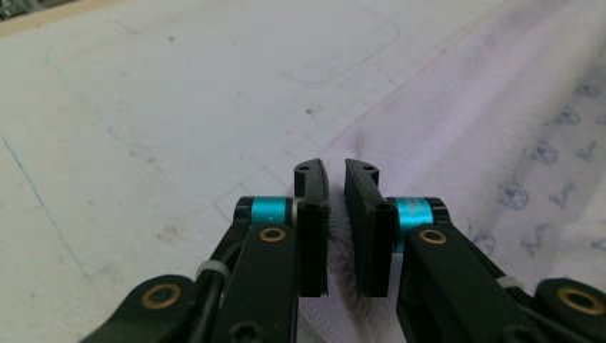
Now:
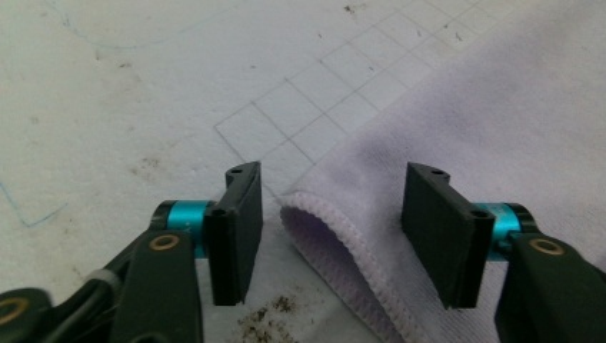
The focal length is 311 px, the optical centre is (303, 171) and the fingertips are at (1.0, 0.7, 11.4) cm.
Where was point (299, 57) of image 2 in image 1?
[273, 150]
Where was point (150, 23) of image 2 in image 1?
[168, 128]
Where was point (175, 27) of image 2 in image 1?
[185, 130]
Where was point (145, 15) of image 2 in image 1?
[164, 121]
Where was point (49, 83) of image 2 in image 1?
[99, 175]
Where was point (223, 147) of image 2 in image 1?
[220, 217]
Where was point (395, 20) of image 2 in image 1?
[342, 119]
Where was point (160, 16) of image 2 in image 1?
[175, 122]
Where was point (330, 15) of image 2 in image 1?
[296, 117]
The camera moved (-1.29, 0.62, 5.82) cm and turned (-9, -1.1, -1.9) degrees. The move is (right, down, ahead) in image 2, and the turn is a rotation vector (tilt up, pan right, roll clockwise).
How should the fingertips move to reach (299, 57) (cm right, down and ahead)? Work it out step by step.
Same point in image 1: (273, 150)
Lens distortion: small
With the camera's turn undone = (273, 150) rotated by (9, 1.1, 1.9) degrees = (280, 99)
Shift in y = 99 − 57 = 42 px
Pixels from centre = 99 − 171 = -72 px
Depth = (focal length × move down − pixels from centre × move ahead) ÷ shift = (311 × 0.62 − (-72) × 5.82) ÷ 42 = (192.82 − (-419.04)) ÷ 42 = 611.86 ÷ 42 = 14.6 cm
Right of the camera = (x − centre x) × depth ÷ focal length = (299 − 303) × 14.6 ÷ 311 = -0.2 cm
Down from the camera = (y − centre y) × depth ÷ focal length = (57 − 171) × 14.6 ÷ 311 = -5.4 cm
Offset = (right, down, depth) − fingertips = (-0.2, -5.4, 14.6) − (1.0, 0.7, 11.4) = (-1.2, -6.1, 3.2) cm
Between the fingers? no
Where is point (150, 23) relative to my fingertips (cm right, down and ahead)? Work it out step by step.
Same point in image 1: (168, 128)
Lens distortion: small
With the camera's turn undone = (168, 128) rotated by (9, 1.1, 1.9) degrees = (173, 73)
Shift in y = 73 − 23 = 50 px
Pixels from centre = 73 − 171 = -98 px
Depth = (focal length × move down − pixels from centre × move ahead) ÷ shift = (311 × 0.62 − (-98) × 5.82) ÷ 50 = (192.82 − (-570.36)) ÷ 50 = 763.18 ÷ 50 = 15.3 cm
Right of the camera = (x − centre x) × depth ÷ focal length = (150 − 303) × 15.3 ÷ 311 = -7.5 cm
Down from the camera = (y − centre y) × depth ÷ focal length = (23 − 171) × 15.3 ÷ 311 = -7.3 cm
Offset = (right, down, depth) − fingertips = (-7.5, -7.3, 15.3) − (1.0, 0.7, 11.4) = (-8.5, -8.0, 3.9) cm
Between the fingers? no
